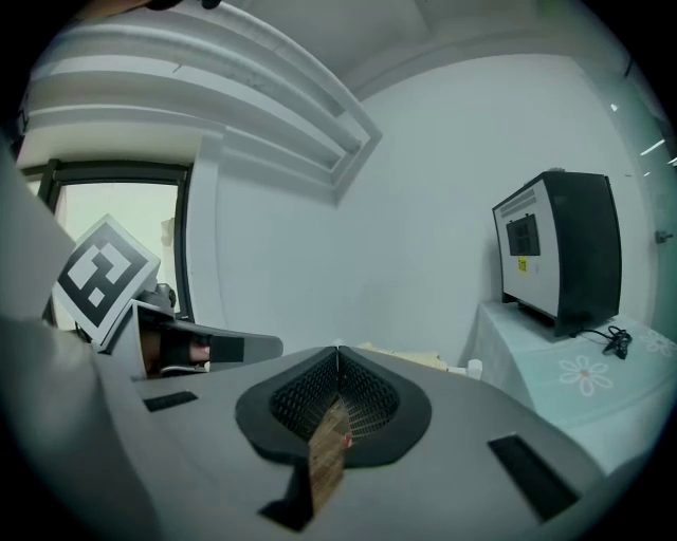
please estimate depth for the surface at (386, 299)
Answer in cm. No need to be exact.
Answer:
111 centimeters.
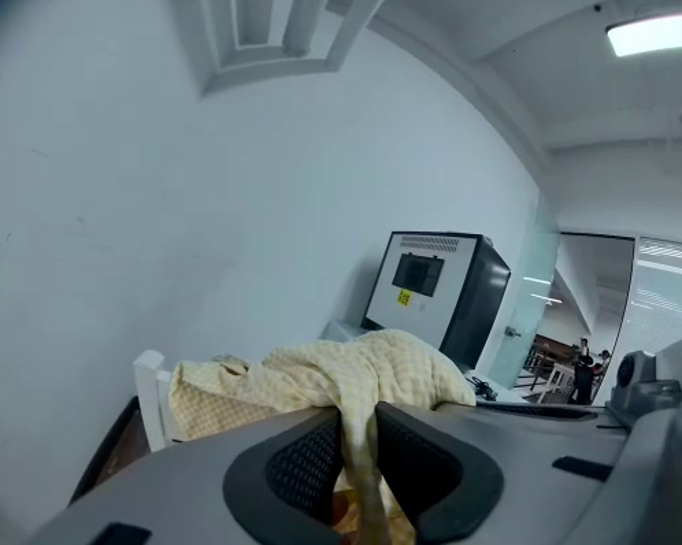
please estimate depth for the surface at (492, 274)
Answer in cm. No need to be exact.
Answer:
62 centimeters.
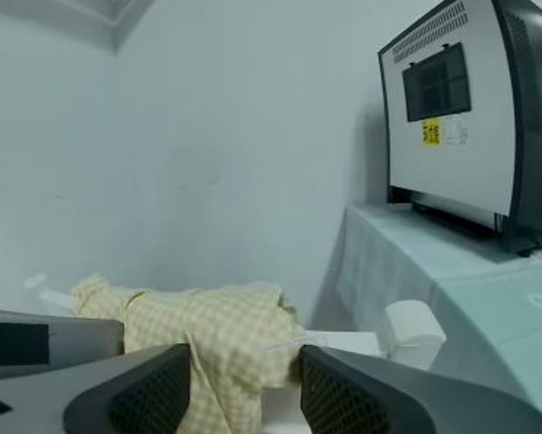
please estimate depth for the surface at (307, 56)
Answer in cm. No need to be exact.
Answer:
72 centimeters.
